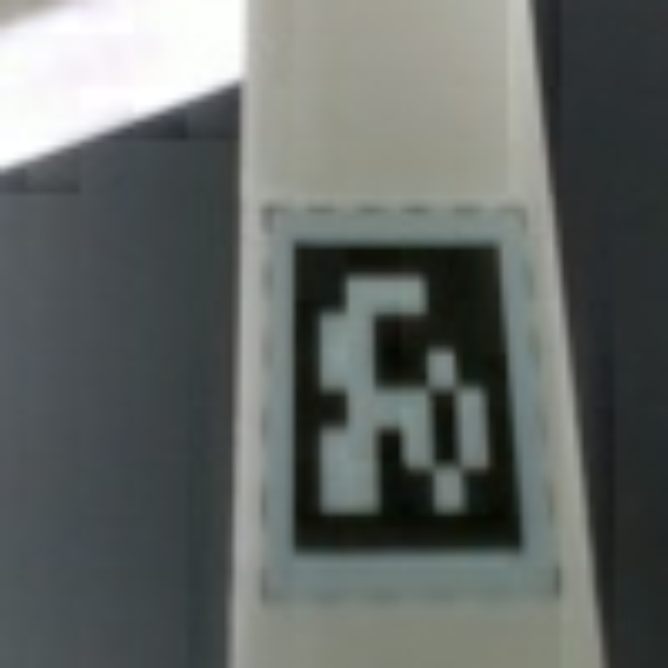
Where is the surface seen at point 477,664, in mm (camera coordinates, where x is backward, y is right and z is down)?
(-82, 11, 15)

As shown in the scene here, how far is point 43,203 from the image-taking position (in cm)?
30.0

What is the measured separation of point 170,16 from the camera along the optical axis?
0.794 ft

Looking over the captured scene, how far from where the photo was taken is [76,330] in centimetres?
31.8

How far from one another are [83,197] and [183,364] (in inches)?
1.69

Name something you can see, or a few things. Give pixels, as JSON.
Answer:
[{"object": "held leg", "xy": [417, 450]}]

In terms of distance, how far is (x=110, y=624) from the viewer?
36.7 centimetres

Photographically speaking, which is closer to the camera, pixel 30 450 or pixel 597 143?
pixel 597 143

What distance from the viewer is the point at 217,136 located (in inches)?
11.49

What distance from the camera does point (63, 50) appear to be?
24.5 cm

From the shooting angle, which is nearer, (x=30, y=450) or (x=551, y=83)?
(x=551, y=83)

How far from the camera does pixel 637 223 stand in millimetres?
302

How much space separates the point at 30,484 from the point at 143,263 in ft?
0.218

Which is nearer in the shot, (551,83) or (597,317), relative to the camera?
(551,83)

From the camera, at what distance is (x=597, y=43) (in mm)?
281

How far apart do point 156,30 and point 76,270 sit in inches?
3.13

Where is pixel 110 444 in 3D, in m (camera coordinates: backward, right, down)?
(-0.334, -0.071, 0.020)

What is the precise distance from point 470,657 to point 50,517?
285 millimetres
